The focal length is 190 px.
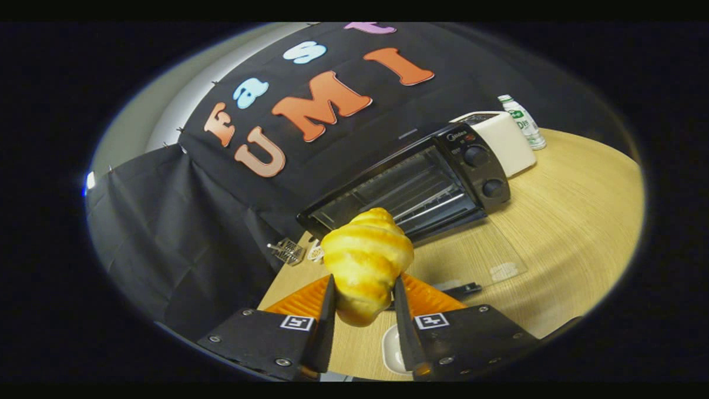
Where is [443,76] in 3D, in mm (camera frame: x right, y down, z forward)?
(362, -607, 586)

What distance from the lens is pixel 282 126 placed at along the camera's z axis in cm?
84.2

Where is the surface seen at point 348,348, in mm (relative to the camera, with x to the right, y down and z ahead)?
(-15, 276, 222)

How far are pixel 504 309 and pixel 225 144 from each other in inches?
53.88

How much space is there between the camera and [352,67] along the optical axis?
0.634 m

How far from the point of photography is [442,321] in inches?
2.42

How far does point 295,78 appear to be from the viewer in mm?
691

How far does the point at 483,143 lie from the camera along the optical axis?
8.93 inches

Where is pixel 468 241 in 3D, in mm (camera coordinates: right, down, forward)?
(194, 80, 281)

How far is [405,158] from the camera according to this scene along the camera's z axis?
0.281 meters

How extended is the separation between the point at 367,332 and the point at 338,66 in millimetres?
991

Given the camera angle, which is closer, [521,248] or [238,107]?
[521,248]

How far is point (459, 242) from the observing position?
29.5cm

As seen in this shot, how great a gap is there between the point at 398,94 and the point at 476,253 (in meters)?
0.742

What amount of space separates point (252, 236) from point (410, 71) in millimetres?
1435

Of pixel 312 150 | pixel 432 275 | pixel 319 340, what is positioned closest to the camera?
pixel 319 340

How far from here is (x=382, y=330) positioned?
0.224 metres

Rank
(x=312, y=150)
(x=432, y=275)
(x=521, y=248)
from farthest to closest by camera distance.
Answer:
(x=312, y=150), (x=432, y=275), (x=521, y=248)

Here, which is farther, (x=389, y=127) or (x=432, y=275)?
(x=389, y=127)

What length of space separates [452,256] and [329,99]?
2.673 ft

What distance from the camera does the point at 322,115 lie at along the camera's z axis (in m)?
0.788

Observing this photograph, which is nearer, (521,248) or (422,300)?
(422,300)
